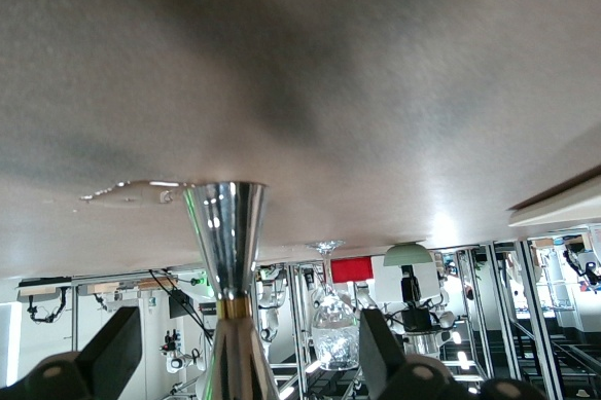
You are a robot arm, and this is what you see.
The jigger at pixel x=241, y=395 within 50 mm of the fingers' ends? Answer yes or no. yes
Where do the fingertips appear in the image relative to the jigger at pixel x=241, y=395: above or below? above
